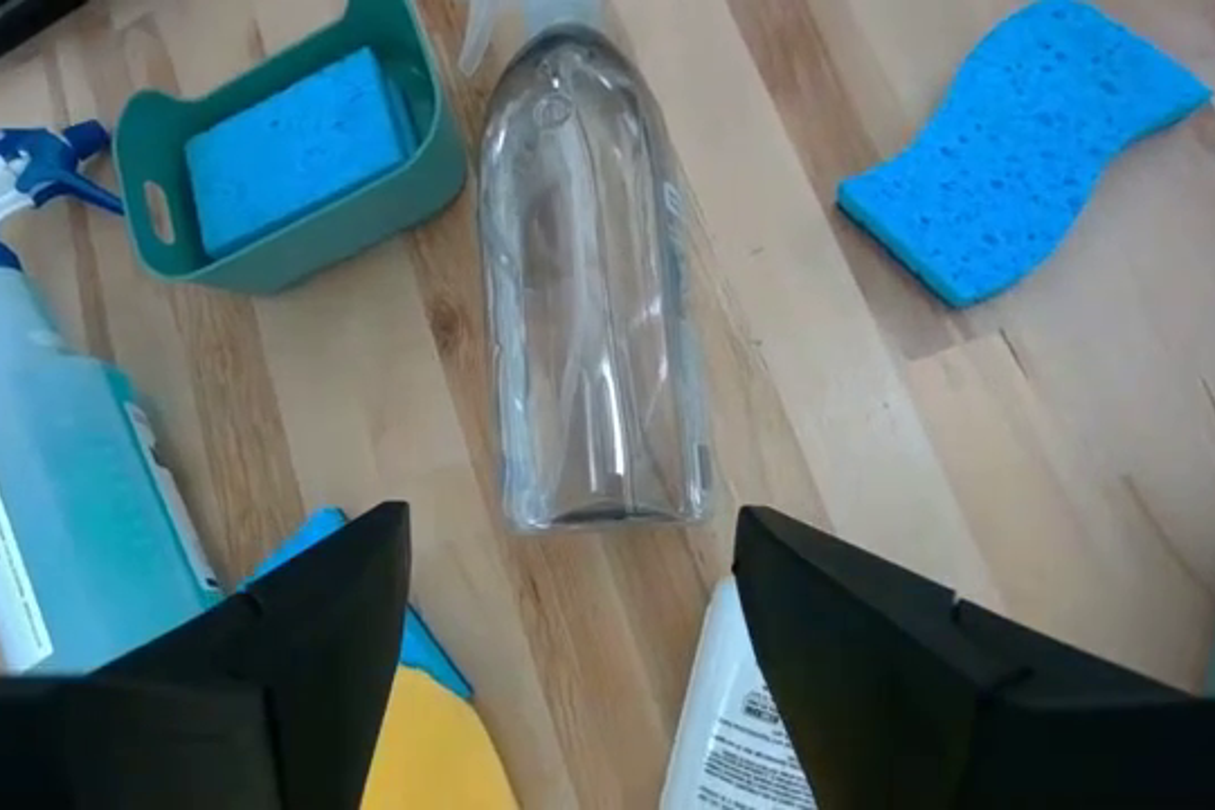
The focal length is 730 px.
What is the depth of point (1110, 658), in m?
0.250
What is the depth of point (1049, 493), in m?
0.261
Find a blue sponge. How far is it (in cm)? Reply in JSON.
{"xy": [1069, 88], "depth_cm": 26.1}
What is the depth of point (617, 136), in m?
0.271
